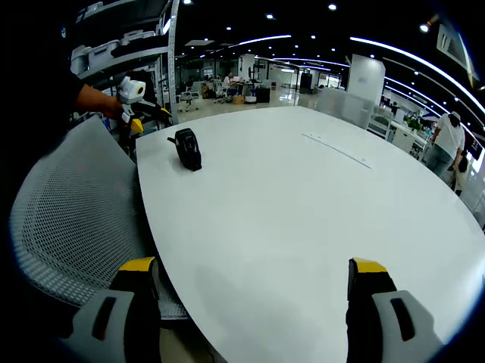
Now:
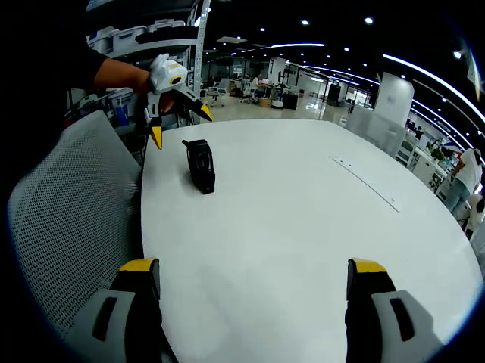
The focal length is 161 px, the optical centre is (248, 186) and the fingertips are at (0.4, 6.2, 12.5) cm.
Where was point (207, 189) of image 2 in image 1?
[195, 166]
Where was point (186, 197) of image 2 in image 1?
[178, 175]
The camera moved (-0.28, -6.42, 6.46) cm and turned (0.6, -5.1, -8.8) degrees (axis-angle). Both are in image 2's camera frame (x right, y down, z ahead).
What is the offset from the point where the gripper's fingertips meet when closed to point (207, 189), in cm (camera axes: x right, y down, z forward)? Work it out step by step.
Match in image 1: (195, 166)
Lens distortion: too large to triangulate
Estimated depth ≈ 31.1 cm
Right of the camera ≈ -8.3 cm
Down from the camera ≈ 0.6 cm
Offset = (right, down, depth) − fingertips = (-8.3, 0.6, 31.1) − (0.4, 6.2, 12.5) = (-8.7, -5.6, 18.6) cm
Would the fingertips close on that exact spot? no
